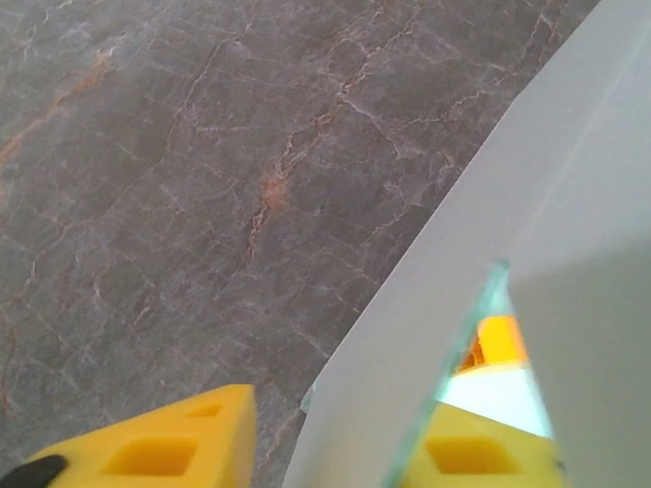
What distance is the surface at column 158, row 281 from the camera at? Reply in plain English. Looks like 18.5 cm.
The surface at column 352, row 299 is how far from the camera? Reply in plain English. 19.6 cm, roughly.
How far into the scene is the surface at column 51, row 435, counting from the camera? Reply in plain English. Looks like 15.9 cm.
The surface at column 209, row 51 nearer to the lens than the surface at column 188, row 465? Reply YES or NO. NO
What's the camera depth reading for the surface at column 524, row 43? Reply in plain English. Somewhere near 27.0 cm.
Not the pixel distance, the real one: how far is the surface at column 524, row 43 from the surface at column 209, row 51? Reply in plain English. It comes to 17.3 cm.
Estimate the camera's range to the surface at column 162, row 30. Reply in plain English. Approximately 23.0 cm.
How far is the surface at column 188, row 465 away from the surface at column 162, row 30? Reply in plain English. 22.2 cm or so.
